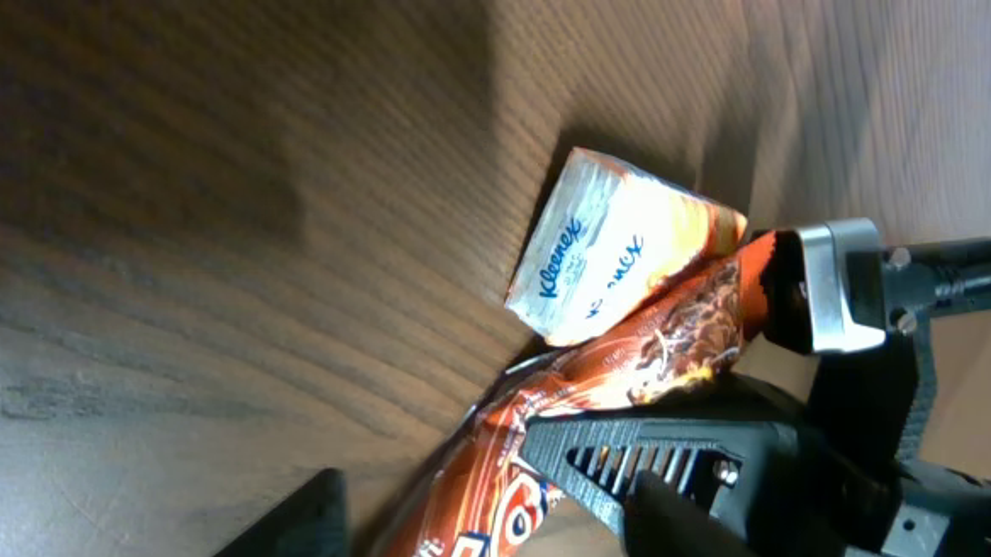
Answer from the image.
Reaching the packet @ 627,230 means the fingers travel 2 inches to the right, 1 inch up and 3 inches forward.
